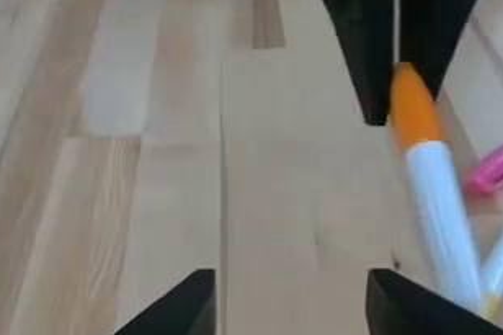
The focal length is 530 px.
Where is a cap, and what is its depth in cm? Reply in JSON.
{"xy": [413, 115], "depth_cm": 15.2}
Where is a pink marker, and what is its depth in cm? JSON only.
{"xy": [500, 165], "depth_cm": 25.8}
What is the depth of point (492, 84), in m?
0.316
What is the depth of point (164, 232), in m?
0.250
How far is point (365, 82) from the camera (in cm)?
17.0
